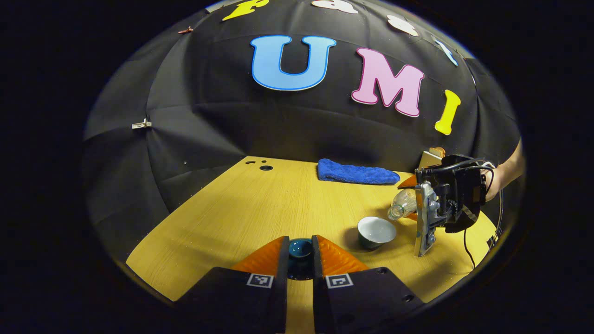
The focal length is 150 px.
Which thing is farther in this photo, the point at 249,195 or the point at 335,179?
the point at 335,179

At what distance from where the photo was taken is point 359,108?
0.52 meters

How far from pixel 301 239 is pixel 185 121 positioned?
68.9 cm

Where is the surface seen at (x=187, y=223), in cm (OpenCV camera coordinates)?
(-23.7, 13.4, 23.2)

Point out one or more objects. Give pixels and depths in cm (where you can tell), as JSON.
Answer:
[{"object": "folded blue towel", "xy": [357, 172], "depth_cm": 59.2}, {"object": "clear water bottle", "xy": [400, 207]}, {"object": "dark teacup lid", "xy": [300, 252], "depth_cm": 10.9}, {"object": "wooden table", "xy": [259, 208], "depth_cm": 33.4}, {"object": "open teacup", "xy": [376, 230], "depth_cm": 23.1}]

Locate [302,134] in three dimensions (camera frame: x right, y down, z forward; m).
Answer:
(0.022, -0.167, 0.602)

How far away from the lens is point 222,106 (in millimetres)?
521

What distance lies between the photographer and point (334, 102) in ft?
1.70

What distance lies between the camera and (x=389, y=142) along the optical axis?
0.59 metres

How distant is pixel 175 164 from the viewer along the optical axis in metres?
0.49

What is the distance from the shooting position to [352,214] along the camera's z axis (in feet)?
1.12

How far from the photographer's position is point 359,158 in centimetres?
64.9

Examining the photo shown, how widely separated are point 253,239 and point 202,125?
59.6 centimetres

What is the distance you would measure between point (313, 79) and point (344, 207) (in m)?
0.52

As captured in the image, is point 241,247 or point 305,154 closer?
point 241,247

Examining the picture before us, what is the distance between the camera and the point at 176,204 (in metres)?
0.50

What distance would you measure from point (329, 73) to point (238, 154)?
1.867ft

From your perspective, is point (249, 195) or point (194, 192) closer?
point (249, 195)
